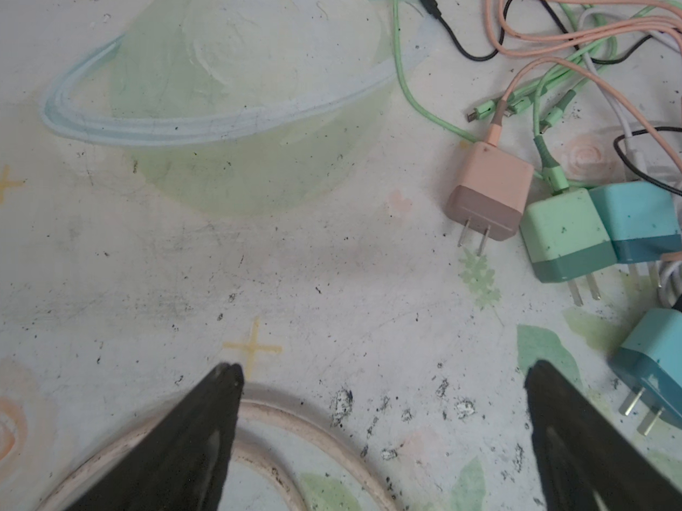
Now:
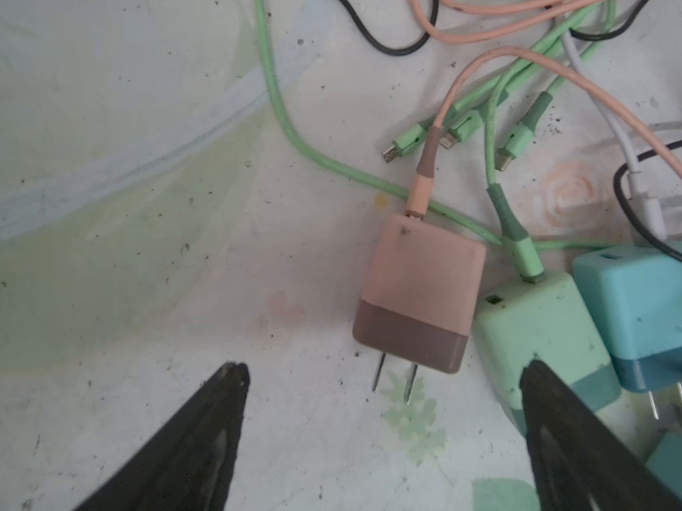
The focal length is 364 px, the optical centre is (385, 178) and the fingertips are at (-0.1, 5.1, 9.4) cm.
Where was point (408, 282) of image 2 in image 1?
[486, 177]
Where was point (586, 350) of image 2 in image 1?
[595, 230]
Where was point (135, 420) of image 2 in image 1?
[302, 254]
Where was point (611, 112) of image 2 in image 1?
[614, 99]
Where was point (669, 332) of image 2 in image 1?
[648, 227]
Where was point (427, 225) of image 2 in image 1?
[498, 150]
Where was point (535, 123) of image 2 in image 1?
[564, 108]
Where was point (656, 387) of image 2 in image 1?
[638, 261]
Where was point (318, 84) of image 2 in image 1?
[427, 72]
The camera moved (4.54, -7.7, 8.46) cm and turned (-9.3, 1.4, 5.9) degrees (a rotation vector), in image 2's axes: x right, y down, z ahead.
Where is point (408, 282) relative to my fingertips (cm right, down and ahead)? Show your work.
Same point in image 1: (486, 177)
Lens distortion: small
Without the rotation = (486, 177) rotated by (9.3, -1.4, -5.9) degrees = (474, 108)
Shift in y = 108 - 282 = -174 px
Pixels from centre = 108 - 178 = -70 px
Depth = (focal length * move down - pixels from centre * move ahead) / shift = (364 * (-7.7) - (-70) * 8.46) / (-174) = (-2802.8 - (-592.2)) / (-174) = -2210.6 / (-174) = 12.7 cm
Right of the camera ~ 0.8 cm
Down from the camera ~ 3.4 cm
Offset = (right, down, depth) - fingertips = (0.8, 3.4, 12.7) - (-0.1, 5.1, 9.4) = (0.9, -1.7, 3.3) cm
Is that point where the fingertips would close? no
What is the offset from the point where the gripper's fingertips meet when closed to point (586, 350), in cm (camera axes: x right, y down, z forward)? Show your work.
Same point in image 1: (595, 230)
Lens distortion: small
Without the rotation = (595, 230) rotated by (9.3, -1.4, -5.9) degrees = (583, 149)
Shift in y = 149 - 350 = -201 px
Pixels from centre = 149 - 178 = -29 px
Depth = (focal length * move down - pixels from centre * move ahead) / shift = (364 * (-7.7) - (-29) * 8.46) / (-201) = (-2802.8 - (-245.34)) / (-201) = -2557.46 / (-201) = 12.7 cm
Right of the camera ~ 7.1 cm
Down from the camera ~ 5.6 cm
Offset = (right, down, depth) - fingertips = (7.1, 5.6, 12.7) - (-0.1, 5.1, 9.4) = (7.2, 0.5, 3.3) cm
Is that point where the fingertips would close? no
